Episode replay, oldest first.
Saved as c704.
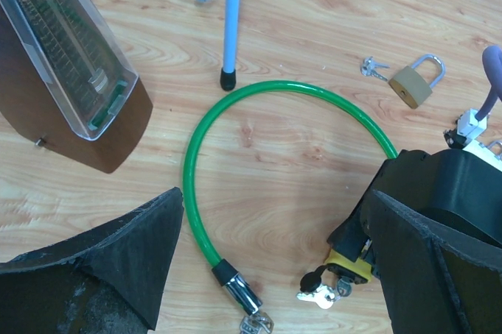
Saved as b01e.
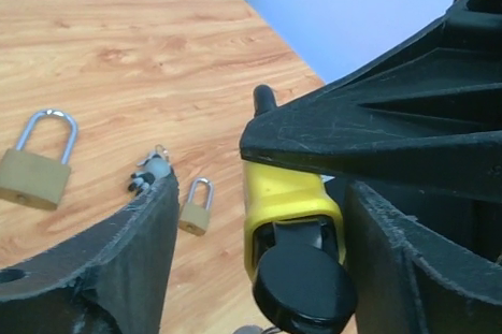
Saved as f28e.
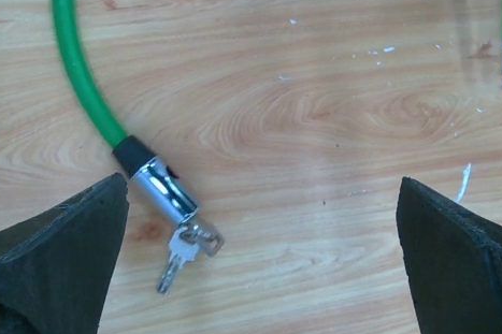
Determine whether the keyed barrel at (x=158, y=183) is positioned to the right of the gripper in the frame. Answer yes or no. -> no
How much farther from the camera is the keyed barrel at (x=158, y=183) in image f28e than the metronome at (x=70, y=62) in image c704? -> 4.9 centimetres
